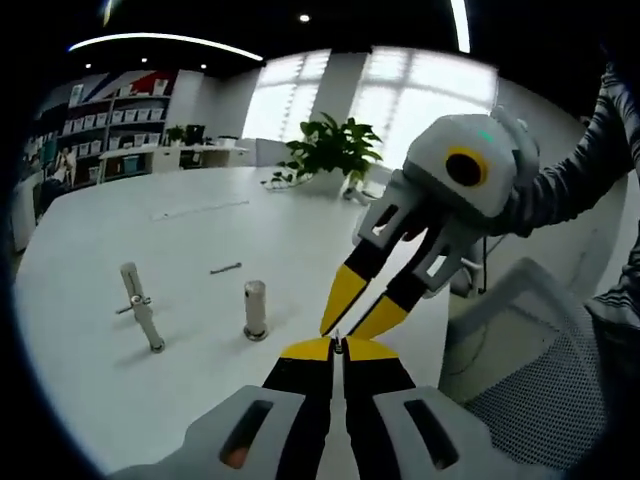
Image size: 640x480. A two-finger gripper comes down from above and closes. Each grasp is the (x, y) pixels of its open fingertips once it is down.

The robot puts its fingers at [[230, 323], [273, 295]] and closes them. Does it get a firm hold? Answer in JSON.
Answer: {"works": true}

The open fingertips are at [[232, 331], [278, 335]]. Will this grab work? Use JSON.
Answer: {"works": false, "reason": "misses"}

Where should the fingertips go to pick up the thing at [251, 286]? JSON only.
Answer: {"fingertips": [[234, 309], [275, 312]]}

